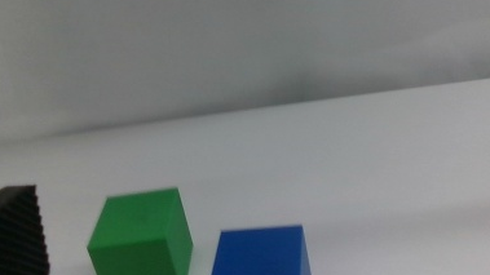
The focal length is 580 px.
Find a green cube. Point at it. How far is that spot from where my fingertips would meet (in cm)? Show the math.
Where the fingertips would meet: pixel (297, 223), depth ≈ 11.9 cm
Green cube: pixel (140, 247), depth ≈ 35.9 cm
Ahead = object depth − fingertip depth = 35.9 − 11.9 = 24.0 cm
Right of the fingertips ≈ -8.3 cm
Down from the fingertips ≈ 7.9 cm
Total distance = √(ahead² + right² + down²) = √(24.0² + (-8.3)² + 7.9²) = 26.6 cm
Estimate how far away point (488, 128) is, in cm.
49.6
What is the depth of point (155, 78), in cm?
59.0
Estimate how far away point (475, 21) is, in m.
0.584
